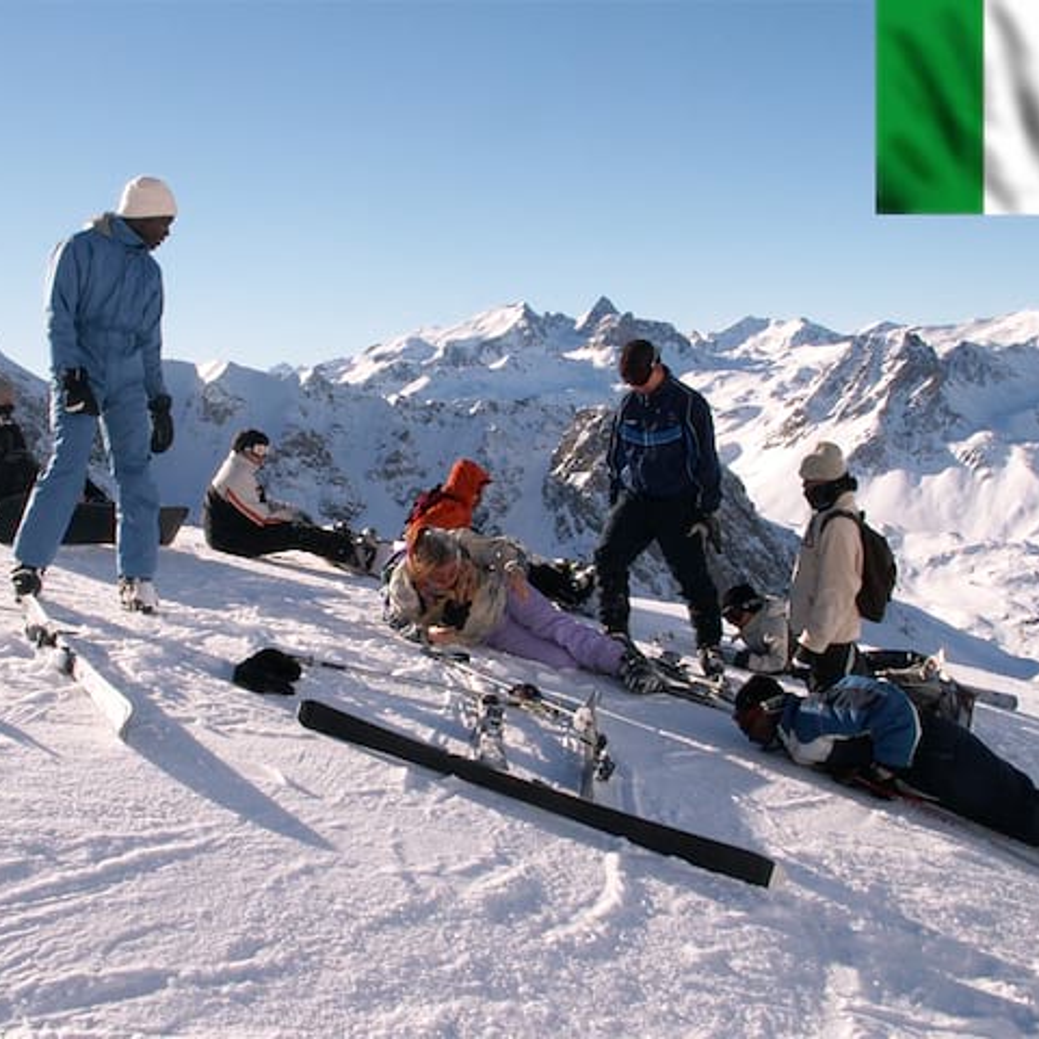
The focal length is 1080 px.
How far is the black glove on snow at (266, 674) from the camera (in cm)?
514.8
